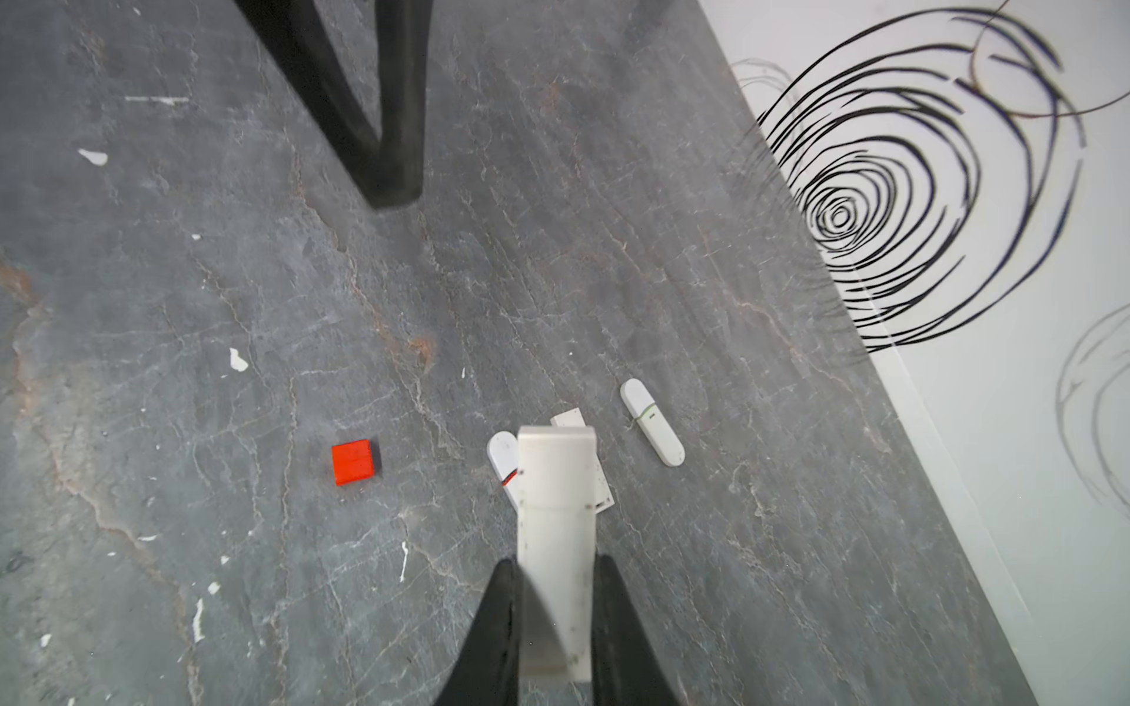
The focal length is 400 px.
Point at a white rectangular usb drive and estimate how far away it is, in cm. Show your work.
Location: (637, 398)
Edge pixels: (626, 382), (678, 464)
Size in the image = √((678 − 626)² + (464 − 382)²) = 97 px
Physical size ≈ 6.0 cm
Depth = focal length × physical size / size in the image = 400 × 6.0 / 97 = 24.7 cm
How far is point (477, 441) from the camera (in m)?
0.215
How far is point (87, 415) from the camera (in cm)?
15.8
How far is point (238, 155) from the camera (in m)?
0.218
